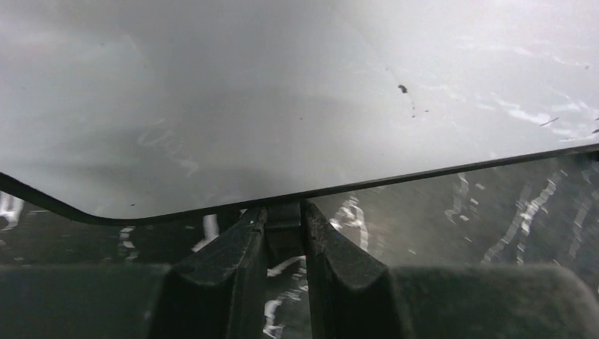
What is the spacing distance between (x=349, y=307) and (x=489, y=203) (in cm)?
14.4

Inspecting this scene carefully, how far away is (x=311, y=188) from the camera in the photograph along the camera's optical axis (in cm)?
13.1

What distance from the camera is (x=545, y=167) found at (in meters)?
0.161

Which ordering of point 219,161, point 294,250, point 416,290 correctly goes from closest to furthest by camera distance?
point 416,290
point 219,161
point 294,250

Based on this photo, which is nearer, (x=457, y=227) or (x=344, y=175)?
(x=344, y=175)

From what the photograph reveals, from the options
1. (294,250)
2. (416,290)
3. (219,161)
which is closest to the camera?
(416,290)

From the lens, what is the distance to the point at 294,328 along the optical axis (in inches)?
6.39

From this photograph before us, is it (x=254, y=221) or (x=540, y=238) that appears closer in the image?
(x=254, y=221)

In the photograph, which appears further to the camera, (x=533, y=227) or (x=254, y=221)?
(x=533, y=227)

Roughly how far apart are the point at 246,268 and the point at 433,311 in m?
0.051

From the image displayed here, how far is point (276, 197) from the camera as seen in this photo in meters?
0.135

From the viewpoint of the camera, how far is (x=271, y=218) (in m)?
0.136

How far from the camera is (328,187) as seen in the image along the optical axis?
13.2 centimetres

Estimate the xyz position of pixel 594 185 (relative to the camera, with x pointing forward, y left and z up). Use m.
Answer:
(0.165, -0.145, -0.008)

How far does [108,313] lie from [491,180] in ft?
0.554

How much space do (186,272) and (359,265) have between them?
0.039 meters

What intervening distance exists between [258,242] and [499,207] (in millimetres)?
127

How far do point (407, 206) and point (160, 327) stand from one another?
0.462ft

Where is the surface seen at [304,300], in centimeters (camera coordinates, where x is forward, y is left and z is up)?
(16.0, -0.3, -6.3)

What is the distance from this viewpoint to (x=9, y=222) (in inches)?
5.48

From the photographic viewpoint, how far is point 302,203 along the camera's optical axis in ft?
0.454

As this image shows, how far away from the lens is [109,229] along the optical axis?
145mm

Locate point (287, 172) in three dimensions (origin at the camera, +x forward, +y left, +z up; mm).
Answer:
(121, 5, -1)
